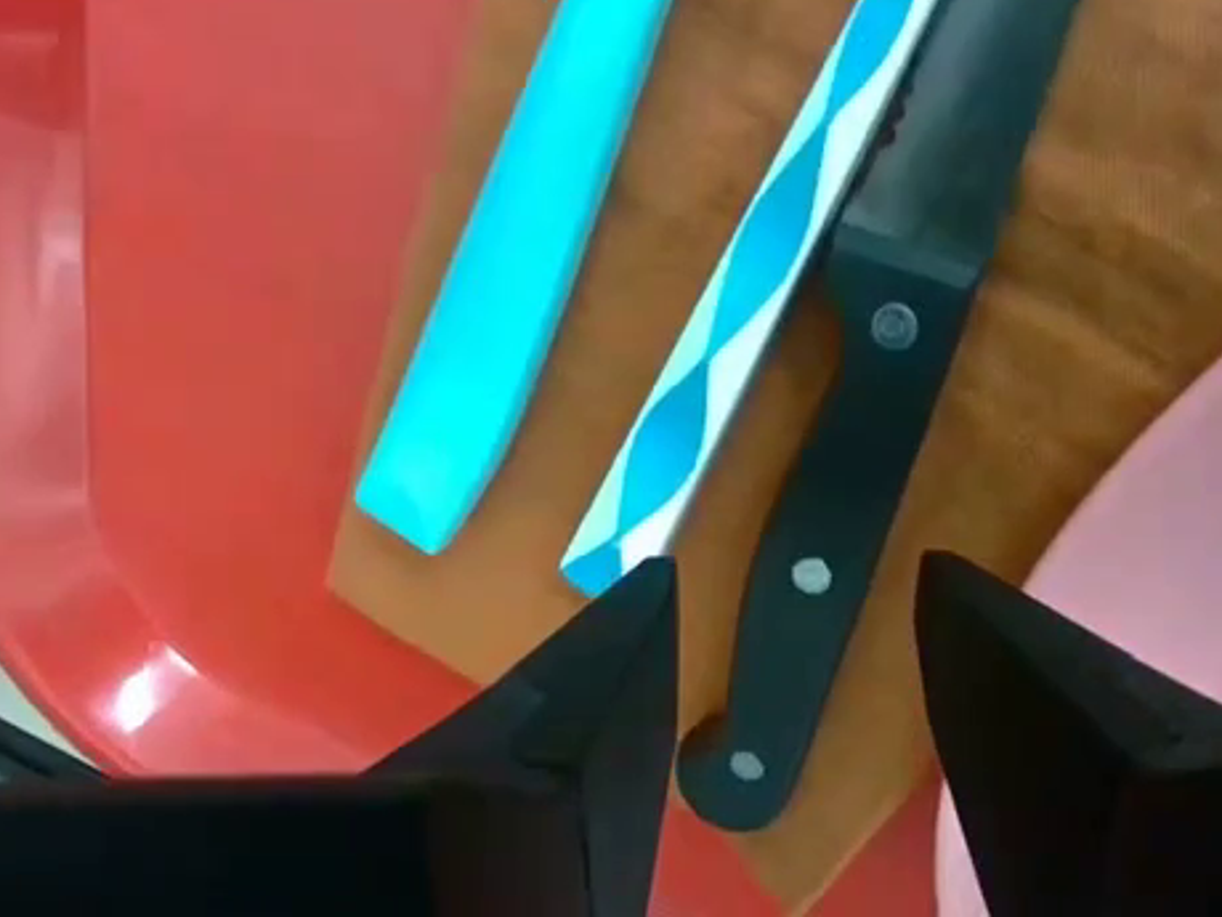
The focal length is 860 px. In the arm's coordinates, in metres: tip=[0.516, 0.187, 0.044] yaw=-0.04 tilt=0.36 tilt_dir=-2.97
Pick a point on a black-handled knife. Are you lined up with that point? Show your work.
Black-handled knife: at (870, 384)
Spot straight below the gripper: (829, 520)
Error right in the image ~ 0.004 m
Error up in the image ~ 0.021 m
Image right, in the arm's axes = (cos(yaw), sin(yaw)) = (cos(-0.04), sin(-0.04)) = (0.999, -0.040)
Image up, in the arm's axes = (-sin(yaw), cos(yaw)) = (0.040, 0.999)
Move = error right * image right + error up * image up = 0.004 * (0.999, -0.040) + 0.021 * (0.040, 0.999) = (0.005, 0.021) m
Goal = tip + move = (0.516, 0.187) + (0.005, 0.021) = (0.521, 0.208) m
Length of the move = sqrt(0.005**2 + 0.021**2) = 0.022 m
Lined up (within 0.02 m)? 0.022 >= 0.02, so no
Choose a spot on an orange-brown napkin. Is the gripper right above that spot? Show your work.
Orange-brown napkin: at (1175, 200)
Spot straight below the gripper: (829, 520)
Error right in the image ~ 0.037 m
Error up in the image ~ 0.047 m
Image right, in the arm's axes = (cos(yaw), sin(yaw)) = (cos(-0.04), sin(-0.04)) = (0.999, -0.040)
Image up, in the arm's axes = (-sin(yaw), cos(yaw)) = (0.040, 0.999)
Move = error right * image right + error up * image up = 0.037 * (0.999, -0.040) + 0.047 * (0.040, 0.999) = (0.039, 0.045) m
Goal = tip + move = (0.516, 0.187) + (0.039, 0.045) = (0.555, 0.232) m
Length of the move = sqrt(0.039**2 + 0.045**2) = 0.060 m
Lined up (within 0.02 m)? 0.060 >= 0.02, so no
